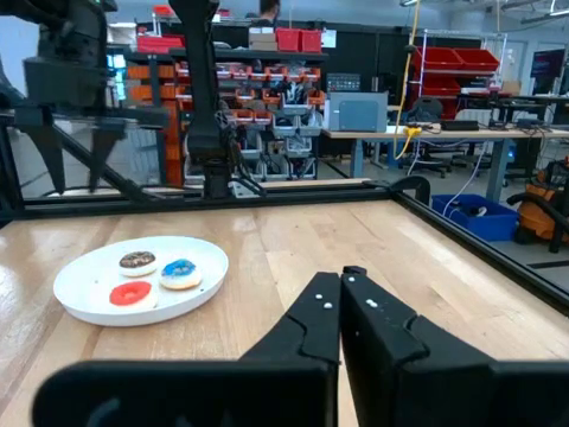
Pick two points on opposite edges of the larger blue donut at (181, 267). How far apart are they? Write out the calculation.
Physical span ≈ 3.9 cm
Edges: (164, 268), (195, 268)
Apparent span = 195 − 164 = 31 px
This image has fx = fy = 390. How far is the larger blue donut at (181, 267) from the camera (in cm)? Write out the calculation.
Depth = focal length × physical span / apparent span = 390 × 3.9 / 31 = 49.1 cm
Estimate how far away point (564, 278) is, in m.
2.00
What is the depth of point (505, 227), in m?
2.43
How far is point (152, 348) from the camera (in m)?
0.35
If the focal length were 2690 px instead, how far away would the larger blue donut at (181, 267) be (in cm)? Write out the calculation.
Depth = focal length × physical span / apparent span = 2690 × 3.9 / 31 = 338.4 cm
